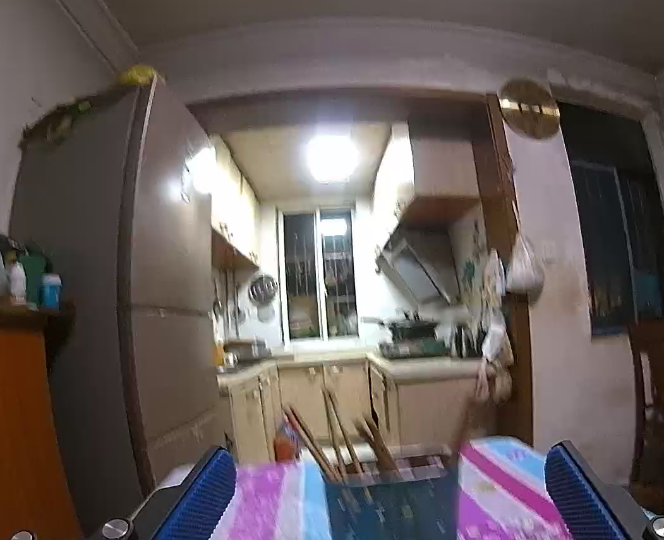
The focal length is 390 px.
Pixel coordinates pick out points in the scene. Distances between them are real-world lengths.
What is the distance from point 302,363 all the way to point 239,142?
1.86 m

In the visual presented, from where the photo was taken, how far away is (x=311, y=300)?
153.34 inches

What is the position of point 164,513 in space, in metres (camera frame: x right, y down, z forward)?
(-0.042, 0.055, 0.073)

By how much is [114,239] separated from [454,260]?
2.10 metres

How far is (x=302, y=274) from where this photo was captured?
3.92m

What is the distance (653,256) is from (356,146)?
2177mm

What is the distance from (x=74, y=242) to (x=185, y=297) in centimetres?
42.0

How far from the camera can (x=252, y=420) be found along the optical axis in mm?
2104

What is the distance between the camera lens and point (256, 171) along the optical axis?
315.8 cm

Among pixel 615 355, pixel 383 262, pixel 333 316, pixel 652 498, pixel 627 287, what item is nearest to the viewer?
pixel 652 498

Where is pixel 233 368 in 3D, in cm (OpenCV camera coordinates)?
(-74.2, 70.0, 275.5)

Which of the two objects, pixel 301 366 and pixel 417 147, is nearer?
pixel 417 147

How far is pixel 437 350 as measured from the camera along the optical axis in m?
2.33

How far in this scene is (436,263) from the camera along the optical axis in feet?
8.18

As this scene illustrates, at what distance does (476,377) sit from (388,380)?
445 millimetres

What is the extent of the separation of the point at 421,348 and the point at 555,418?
3.266 ft

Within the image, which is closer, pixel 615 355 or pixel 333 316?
pixel 615 355

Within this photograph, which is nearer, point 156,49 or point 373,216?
point 156,49

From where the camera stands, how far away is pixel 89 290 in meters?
0.92

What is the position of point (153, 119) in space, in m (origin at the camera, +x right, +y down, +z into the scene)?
(-0.540, -0.462, 1.018)

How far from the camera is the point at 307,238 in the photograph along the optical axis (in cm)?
397.3

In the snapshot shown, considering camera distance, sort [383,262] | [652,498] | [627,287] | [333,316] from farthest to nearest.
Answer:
[333,316], [383,262], [627,287], [652,498]

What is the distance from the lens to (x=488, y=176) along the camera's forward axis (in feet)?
5.89
